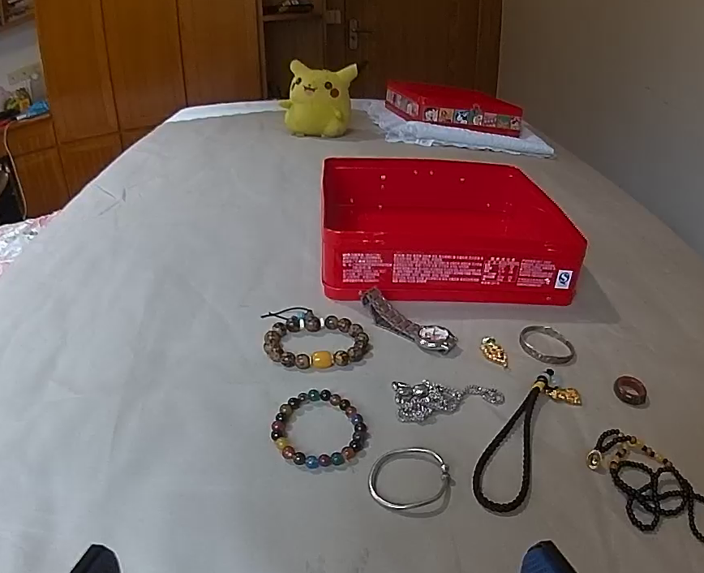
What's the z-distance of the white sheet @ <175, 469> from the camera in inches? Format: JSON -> {"answer_in": 11.2}
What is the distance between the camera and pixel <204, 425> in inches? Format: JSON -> {"answer_in": 12.5}
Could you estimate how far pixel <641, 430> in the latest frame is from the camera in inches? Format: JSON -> {"answer_in": 12.8}
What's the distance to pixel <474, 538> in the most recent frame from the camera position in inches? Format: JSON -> {"answer_in": 9.8}
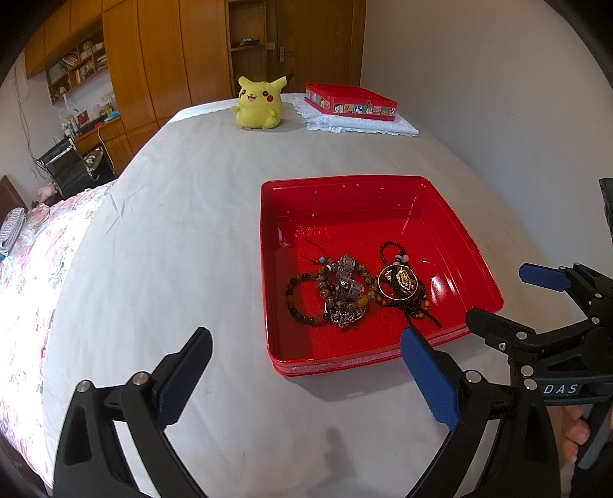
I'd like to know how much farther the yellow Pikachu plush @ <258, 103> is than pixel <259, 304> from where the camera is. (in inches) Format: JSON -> {"answer_in": 9.2}
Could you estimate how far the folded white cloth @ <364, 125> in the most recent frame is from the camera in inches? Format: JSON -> {"answer_in": 22.7}
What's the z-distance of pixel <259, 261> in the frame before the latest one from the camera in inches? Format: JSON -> {"answer_in": 20.4}
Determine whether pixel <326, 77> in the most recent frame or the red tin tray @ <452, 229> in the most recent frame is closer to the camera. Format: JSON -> {"answer": "red tin tray @ <452, 229> in the most recent frame"}
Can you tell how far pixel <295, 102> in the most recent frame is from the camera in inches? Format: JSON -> {"answer_in": 28.2}
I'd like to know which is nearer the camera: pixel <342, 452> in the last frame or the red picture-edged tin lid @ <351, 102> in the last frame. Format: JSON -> {"answer": "pixel <342, 452> in the last frame"}
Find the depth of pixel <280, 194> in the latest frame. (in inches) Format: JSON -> {"answer_in": 12.3}
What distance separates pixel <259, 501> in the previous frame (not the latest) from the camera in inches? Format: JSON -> {"answer_in": 10.5}
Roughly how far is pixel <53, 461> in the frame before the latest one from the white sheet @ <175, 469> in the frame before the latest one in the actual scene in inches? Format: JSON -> {"answer_in": 3.8}
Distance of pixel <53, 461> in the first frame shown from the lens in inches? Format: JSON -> {"answer_in": 11.2}
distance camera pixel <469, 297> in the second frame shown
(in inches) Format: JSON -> {"answer_in": 10.0}
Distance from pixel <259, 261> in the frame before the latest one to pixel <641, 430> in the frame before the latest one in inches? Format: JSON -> {"answer_in": 15.5}
